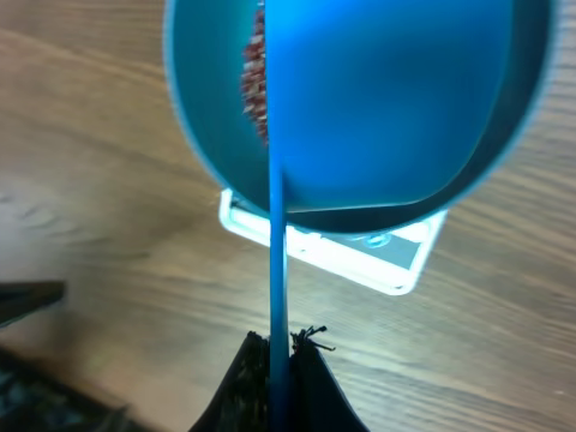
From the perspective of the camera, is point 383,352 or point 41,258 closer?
point 383,352

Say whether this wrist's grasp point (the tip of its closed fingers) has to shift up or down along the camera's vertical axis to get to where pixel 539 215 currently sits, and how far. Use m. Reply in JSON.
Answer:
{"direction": "up", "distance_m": 0.035}

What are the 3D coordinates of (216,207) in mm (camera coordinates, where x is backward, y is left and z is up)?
(-323, 59, 7)

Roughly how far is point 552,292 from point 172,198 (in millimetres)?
294

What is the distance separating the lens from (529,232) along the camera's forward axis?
0.248 metres

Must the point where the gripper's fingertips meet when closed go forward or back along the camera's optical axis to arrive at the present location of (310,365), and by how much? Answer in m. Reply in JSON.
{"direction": "back", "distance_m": 0.020}

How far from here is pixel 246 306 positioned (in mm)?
338

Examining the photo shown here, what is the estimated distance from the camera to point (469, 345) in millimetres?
280

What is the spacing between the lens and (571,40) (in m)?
0.217

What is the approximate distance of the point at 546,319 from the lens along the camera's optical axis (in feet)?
0.847

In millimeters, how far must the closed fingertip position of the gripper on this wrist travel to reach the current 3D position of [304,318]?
233

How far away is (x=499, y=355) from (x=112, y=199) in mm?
345

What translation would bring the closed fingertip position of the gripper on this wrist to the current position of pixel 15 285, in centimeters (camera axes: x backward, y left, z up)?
(-10.8, 14.3, -0.2)

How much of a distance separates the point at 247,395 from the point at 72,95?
0.364m

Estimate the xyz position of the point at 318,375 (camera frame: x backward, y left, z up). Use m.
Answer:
(-0.071, -0.006, -0.029)

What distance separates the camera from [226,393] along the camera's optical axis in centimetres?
6.4

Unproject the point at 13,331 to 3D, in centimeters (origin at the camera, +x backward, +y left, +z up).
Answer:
(-47.0, 33.2, -14.0)

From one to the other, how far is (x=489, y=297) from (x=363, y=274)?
0.087 meters

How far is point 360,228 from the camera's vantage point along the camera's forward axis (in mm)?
181

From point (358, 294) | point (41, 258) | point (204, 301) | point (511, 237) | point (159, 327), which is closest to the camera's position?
point (511, 237)

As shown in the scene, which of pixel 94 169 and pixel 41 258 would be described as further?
pixel 41 258

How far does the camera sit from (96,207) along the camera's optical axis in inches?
14.55

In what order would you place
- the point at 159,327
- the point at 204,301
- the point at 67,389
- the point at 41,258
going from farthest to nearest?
the point at 67,389
the point at 41,258
the point at 159,327
the point at 204,301

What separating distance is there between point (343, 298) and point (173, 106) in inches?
8.07

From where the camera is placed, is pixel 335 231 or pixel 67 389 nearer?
pixel 335 231

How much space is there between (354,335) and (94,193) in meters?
0.269

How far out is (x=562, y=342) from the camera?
258 mm
